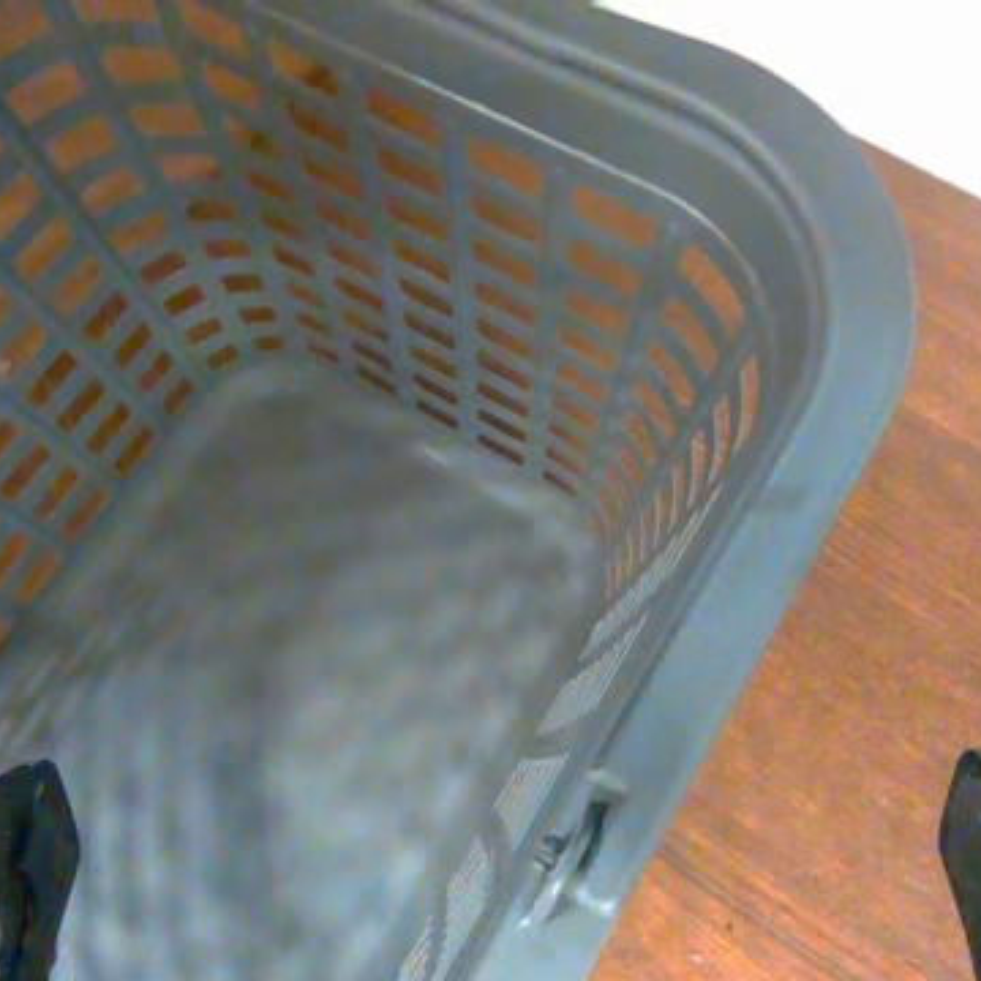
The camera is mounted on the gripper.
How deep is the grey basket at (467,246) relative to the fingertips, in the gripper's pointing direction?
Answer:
242 mm.
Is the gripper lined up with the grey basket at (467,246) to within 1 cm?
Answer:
No.
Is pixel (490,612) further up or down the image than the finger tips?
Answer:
Up.
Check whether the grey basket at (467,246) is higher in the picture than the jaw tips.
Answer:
Yes.
